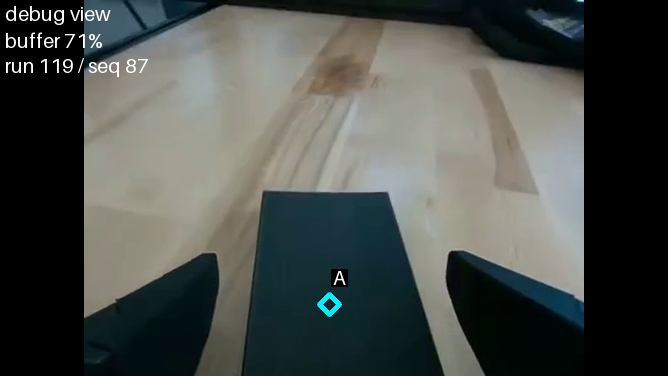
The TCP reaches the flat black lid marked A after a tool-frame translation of 1 centimeter left, 0 centimeters down and 1 centimeter back.
